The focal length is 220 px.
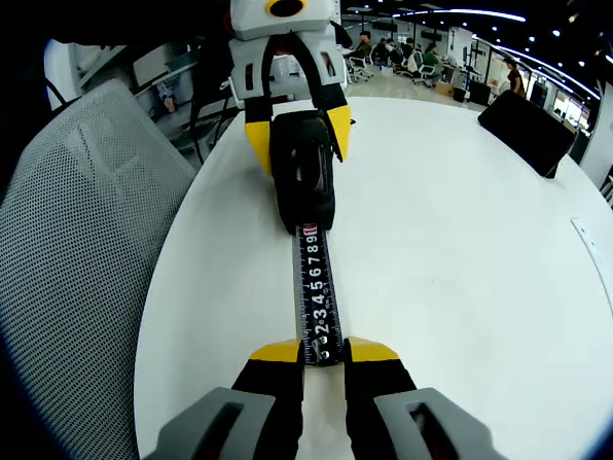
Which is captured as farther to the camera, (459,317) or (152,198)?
(152,198)

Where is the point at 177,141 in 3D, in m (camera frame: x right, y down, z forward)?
(-0.883, -0.606, 1.212)

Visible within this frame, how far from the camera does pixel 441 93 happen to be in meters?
2.999

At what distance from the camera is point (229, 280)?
0.161 metres

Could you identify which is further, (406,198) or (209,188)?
(209,188)

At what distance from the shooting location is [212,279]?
0.163m

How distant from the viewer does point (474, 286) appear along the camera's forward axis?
0.131m

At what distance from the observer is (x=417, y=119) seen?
347 mm

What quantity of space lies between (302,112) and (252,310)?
153 mm

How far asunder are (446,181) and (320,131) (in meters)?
0.173

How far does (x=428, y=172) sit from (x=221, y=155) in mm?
291

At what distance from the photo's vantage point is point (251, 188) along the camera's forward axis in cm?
23.5

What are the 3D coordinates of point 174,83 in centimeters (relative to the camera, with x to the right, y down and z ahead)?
(-77.9, -85.3, 88.2)

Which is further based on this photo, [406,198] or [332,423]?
[406,198]

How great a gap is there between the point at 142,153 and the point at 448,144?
1.441ft

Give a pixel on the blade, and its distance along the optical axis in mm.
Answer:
[317,287], 138 mm

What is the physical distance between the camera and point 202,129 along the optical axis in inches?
48.33

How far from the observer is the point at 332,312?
0.126 meters
